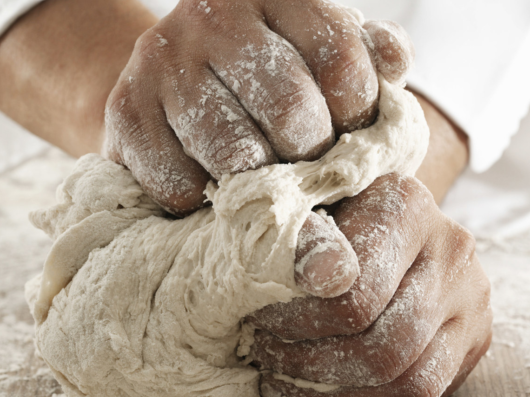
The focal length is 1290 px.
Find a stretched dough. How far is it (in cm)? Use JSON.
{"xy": [190, 276], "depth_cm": 44.0}
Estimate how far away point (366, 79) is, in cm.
43.9
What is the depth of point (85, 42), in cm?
53.7
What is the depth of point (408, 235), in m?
0.446
